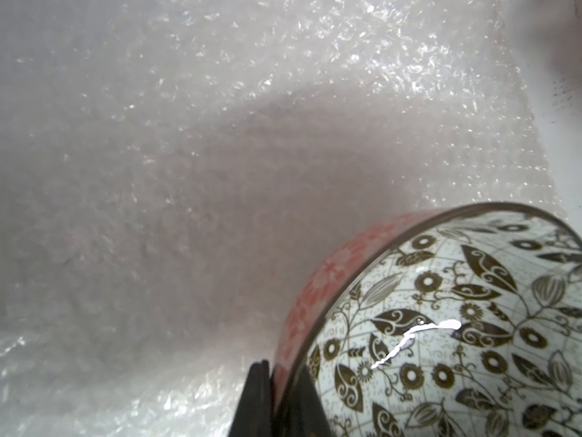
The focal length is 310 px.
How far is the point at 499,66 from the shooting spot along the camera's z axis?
17.6 centimetres

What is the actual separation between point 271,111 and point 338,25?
5.0 centimetres

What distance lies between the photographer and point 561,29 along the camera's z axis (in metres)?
0.194

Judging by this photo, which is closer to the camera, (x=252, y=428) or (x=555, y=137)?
(x=252, y=428)

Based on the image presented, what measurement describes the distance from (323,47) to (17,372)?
16.4 cm

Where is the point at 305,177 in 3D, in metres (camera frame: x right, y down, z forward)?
(0.006, -0.017, 0.136)

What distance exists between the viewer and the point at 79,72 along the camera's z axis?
0.102 meters

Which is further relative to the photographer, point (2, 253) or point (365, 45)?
point (365, 45)

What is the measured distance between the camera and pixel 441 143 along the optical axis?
0.163 m

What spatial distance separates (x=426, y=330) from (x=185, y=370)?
0.109 metres

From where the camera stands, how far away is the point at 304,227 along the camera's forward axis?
0.138 metres

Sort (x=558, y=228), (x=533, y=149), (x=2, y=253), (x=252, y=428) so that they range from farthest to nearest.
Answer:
(x=533, y=149), (x=558, y=228), (x=2, y=253), (x=252, y=428)

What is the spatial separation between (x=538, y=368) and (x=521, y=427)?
0.023m

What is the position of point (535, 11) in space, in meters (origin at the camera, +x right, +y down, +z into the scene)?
(0.144, -0.115, 0.184)

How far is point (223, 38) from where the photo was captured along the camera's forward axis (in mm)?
119

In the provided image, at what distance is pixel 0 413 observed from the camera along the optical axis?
0.334ft

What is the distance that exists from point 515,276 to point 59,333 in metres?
0.177

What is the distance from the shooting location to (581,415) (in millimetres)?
125

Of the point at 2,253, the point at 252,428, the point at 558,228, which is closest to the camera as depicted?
the point at 252,428

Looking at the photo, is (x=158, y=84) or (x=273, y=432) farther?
(x=158, y=84)

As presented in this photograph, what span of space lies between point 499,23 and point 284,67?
0.443 ft

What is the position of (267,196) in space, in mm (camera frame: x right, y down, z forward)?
(-10, -9, 130)

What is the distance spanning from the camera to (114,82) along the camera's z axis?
4.18 inches
